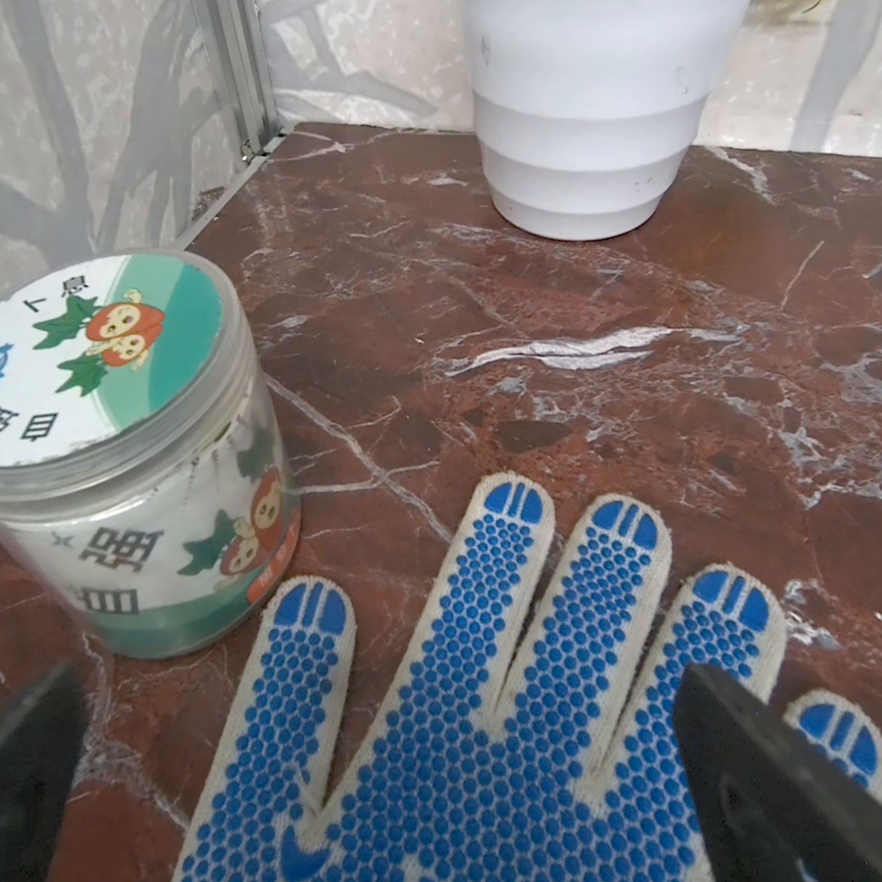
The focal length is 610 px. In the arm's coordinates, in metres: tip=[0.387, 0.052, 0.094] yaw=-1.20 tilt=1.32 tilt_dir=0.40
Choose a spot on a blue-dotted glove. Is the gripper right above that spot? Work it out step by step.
Blue-dotted glove: at (512, 788)
Going straight down, the gripper lands at: (407, 853)
Gap right in the picture ~ 0.026 m
Gap up in the picture ~ 0.011 m
Picture right, in the arm's axes = (cos(yaw), sin(yaw)) = (cos(-1.20), sin(-1.20)) = (0.362, -0.932)
Picture up, in the arm's axes = (-sin(yaw), cos(yaw)) = (0.932, 0.362)
Move = gap right * picture right + gap up * picture up = 0.026 * (0.362, -0.932) + 0.011 * (0.932, 0.362) = (0.020, -0.020) m
New position = tip + move = (0.387, 0.052) + (0.020, -0.020) = (0.407, 0.032) m
Length of the move = sqrt(0.020**2 + (-0.020)**2) = 0.028 m
Lined up (within 0.02 m)? 0.028 >= 0.02, so no
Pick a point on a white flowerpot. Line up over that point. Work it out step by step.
White flowerpot: at (596, 67)
Going straight down, the gripper lands at: (407, 853)
Gap right in the picture ~ 0.091 m
Gap up in the picture ~ 0.217 m
Picture right, in the arm's axes = (cos(yaw), sin(yaw)) = (cos(-1.20), sin(-1.20)) = (0.362, -0.932)
Picture up, in the arm's axes = (-sin(yaw), cos(yaw)) = (0.932, 0.362)
Move = gap right * picture right + gap up * picture up = 0.091 * (0.362, -0.932) + 0.217 * (0.932, 0.362) = (0.235, -0.006) m
New position = tip + move = (0.387, 0.052) + (0.235, -0.006) = (0.622, 0.046) m
Length of the move = sqrt(0.235**2 + (-0.006)**2) = 0.235 m
Lined up before the move (within 0.02 m)? 0.235 >= 0.02, so no
